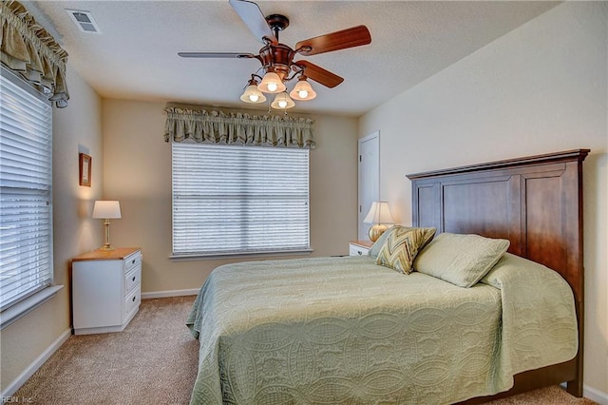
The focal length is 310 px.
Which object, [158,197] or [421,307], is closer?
[421,307]

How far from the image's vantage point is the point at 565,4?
203cm

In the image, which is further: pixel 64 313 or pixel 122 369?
pixel 64 313

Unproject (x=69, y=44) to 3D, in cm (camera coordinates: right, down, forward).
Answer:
(-190, -128, 253)

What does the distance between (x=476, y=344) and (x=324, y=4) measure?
7.45 feet

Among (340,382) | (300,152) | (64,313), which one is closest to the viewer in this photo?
(340,382)

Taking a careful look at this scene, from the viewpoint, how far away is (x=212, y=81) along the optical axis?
3.31 metres

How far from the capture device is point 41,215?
2479 mm

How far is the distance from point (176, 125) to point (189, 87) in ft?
2.27

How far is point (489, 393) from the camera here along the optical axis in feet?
5.83

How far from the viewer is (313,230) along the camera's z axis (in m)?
4.69

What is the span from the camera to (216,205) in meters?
4.27

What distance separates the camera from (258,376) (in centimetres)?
144

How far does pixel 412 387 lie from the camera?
164cm

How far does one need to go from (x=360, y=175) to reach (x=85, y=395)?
3935mm

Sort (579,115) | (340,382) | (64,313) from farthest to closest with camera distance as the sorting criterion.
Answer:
(64,313), (579,115), (340,382)

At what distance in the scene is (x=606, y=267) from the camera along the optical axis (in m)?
1.86

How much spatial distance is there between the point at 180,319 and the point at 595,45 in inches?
157

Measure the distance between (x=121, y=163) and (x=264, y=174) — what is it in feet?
5.96

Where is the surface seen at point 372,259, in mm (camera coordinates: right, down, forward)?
(622, 511, 2818)

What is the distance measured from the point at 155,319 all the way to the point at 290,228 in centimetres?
207

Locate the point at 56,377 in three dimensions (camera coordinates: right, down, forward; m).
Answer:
(-1.73, 1.23, 2.19)
